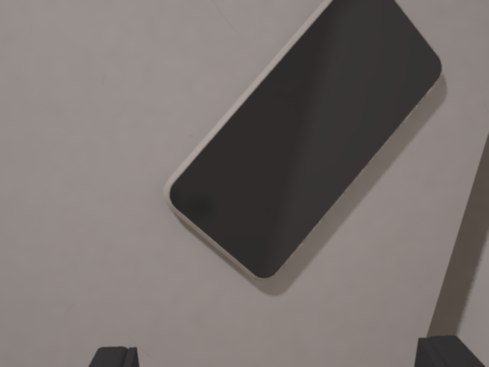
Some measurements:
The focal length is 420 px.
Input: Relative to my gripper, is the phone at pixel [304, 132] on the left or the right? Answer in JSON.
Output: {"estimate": "right"}
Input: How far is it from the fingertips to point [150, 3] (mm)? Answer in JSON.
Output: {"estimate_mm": 166}
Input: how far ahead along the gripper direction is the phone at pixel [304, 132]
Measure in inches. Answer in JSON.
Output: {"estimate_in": 5.2}
